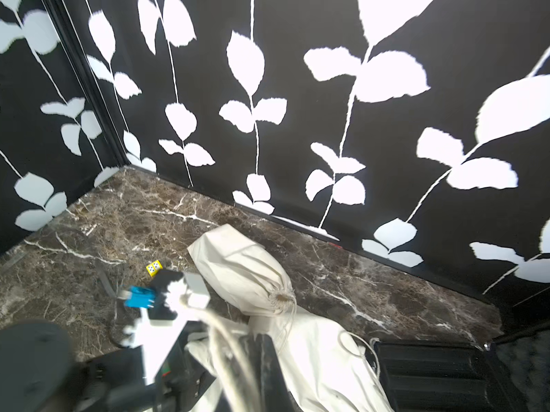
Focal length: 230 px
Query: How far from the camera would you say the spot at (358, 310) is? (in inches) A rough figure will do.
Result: 20 inches.
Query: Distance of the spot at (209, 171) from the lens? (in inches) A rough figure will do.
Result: 27 inches.
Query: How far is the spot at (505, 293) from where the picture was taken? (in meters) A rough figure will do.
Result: 0.58 meters.
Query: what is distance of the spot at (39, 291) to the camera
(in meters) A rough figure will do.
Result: 0.46 meters.
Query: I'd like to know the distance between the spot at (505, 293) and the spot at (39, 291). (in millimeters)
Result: 1054 millimeters.
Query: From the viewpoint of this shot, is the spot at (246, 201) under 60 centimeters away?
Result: Nope.
